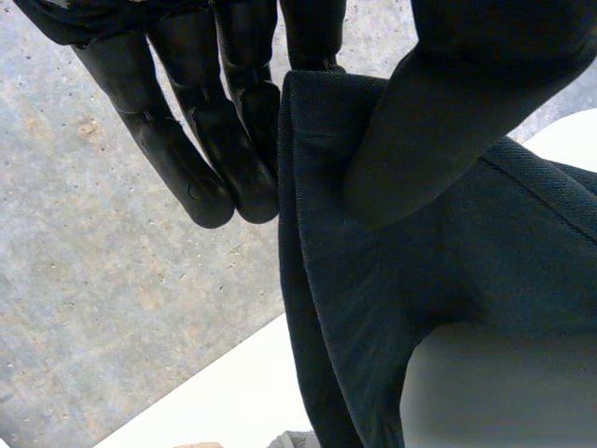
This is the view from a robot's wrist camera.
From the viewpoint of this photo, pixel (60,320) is 52 cm away.
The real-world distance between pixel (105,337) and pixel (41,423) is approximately 15 cm.
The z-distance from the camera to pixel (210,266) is 59 cm.
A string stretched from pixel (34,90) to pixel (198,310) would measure 39 cm.
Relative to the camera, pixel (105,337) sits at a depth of 55 cm.
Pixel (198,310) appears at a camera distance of 59 cm.
